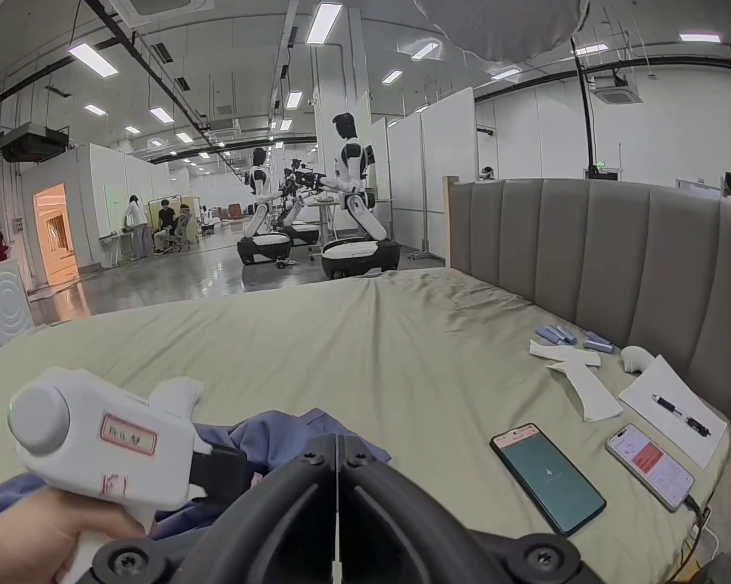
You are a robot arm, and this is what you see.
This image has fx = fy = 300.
| the spot at (441, 433) z distance from camera (m) | 0.36 |
| shallower of the spot at (324, 357) and the spot at (354, 129) | spot at (324, 357) |
| 3D dist the spot at (324, 357) to the spot at (198, 65) (m) | 8.89 |
| distance camera to the spot at (512, 354) (m) | 0.53 |
| spatial distance the spot at (512, 354) to the spot at (264, 214) (m) | 3.84 |
| the spot at (400, 237) z distance from camera (m) | 4.29 |
| camera range to the spot at (198, 65) (m) | 5.50 |
